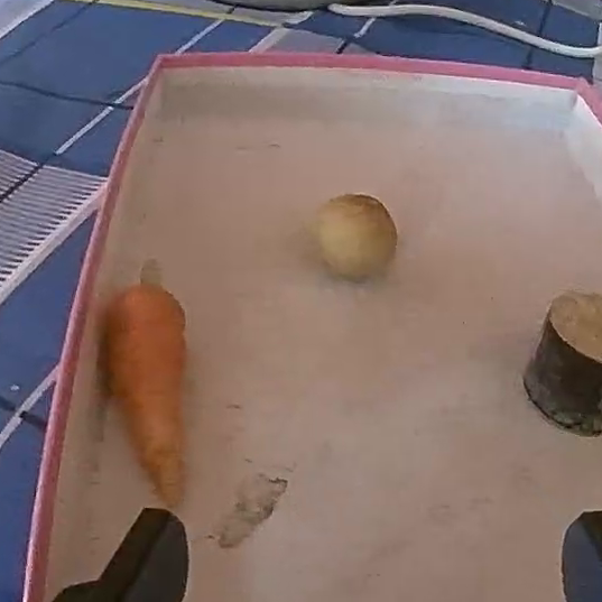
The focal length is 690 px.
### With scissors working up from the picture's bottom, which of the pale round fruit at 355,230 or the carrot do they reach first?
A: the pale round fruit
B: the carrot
B: the carrot

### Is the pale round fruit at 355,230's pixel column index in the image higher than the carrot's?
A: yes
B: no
A: yes

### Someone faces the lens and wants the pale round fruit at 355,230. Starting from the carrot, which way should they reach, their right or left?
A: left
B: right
A: left

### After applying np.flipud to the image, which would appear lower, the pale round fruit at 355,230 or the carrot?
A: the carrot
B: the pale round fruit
B: the pale round fruit

